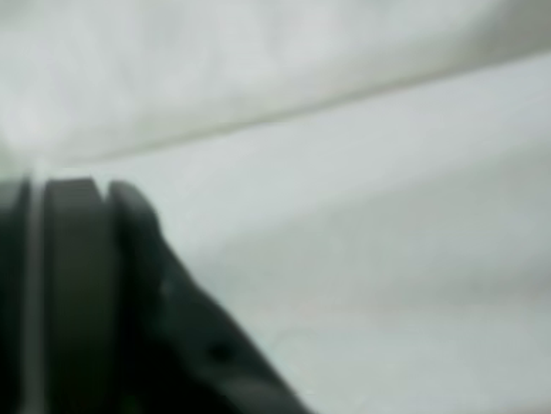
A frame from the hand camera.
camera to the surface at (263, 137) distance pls 6.7 inches.
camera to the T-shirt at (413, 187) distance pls 7.0 inches.
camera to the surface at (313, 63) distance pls 7.2 inches.
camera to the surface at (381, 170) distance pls 7.0 inches.
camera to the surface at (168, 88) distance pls 6.8 inches.
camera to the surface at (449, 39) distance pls 7.5 inches.
